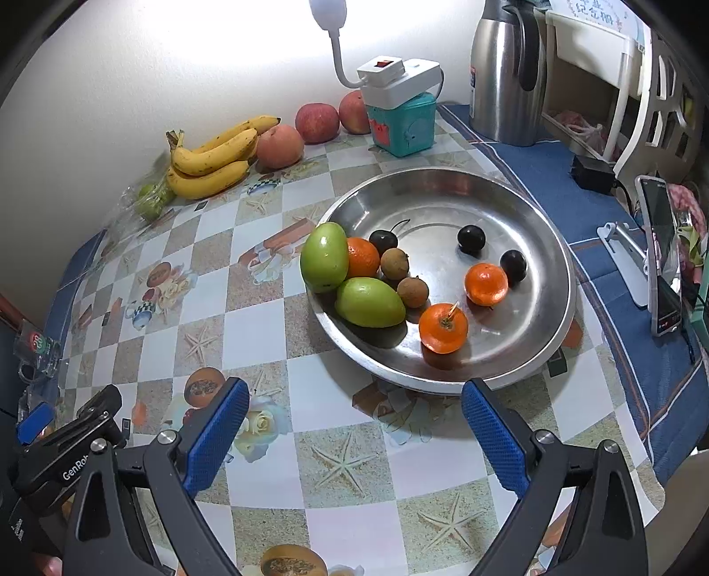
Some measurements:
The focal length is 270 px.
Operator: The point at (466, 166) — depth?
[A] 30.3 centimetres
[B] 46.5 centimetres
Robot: [A] 30.3 centimetres
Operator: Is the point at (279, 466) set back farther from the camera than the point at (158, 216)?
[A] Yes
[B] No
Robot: [B] No
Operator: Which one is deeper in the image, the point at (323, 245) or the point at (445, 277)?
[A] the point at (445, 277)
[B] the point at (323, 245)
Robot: [A] the point at (445, 277)
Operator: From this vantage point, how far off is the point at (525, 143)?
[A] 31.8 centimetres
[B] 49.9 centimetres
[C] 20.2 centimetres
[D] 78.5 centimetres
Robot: [A] 31.8 centimetres
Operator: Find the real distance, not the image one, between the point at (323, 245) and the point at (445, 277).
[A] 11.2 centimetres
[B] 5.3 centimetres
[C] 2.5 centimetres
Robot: [A] 11.2 centimetres
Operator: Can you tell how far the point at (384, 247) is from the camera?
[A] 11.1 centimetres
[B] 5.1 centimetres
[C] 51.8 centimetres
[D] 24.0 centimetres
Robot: [D] 24.0 centimetres
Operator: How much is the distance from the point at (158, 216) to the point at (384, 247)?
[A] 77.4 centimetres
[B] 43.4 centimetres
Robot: [B] 43.4 centimetres
